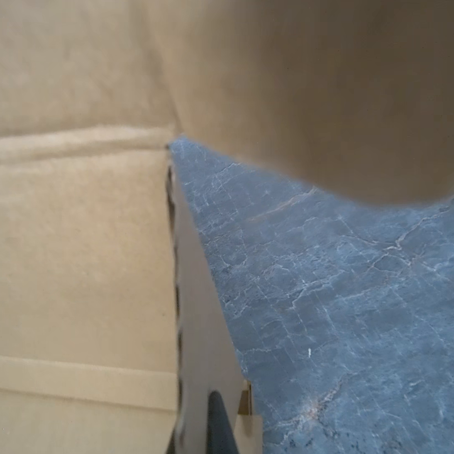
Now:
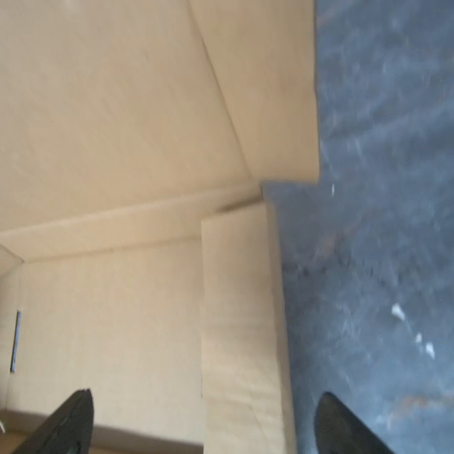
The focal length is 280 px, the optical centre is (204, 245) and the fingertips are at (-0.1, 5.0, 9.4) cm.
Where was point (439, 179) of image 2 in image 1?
[399, 352]
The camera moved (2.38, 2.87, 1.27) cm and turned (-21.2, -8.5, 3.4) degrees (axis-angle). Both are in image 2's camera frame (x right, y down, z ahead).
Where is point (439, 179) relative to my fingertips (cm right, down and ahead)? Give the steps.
Match in image 1: (399, 352)
Lens distortion: small, but non-square pixels can throw off triangulation
Depth by eye ≈ 18.0 cm
Right of the camera ≈ 15.2 cm
Down from the camera ≈ -4.0 cm
From the fingertips = (right, down, depth) - fingertips = (15.2, -4.0, 18.0) - (-0.1, 5.0, 9.4) = (15.3, -9.0, 8.6) cm
Would closing now pinch that exact spot? no
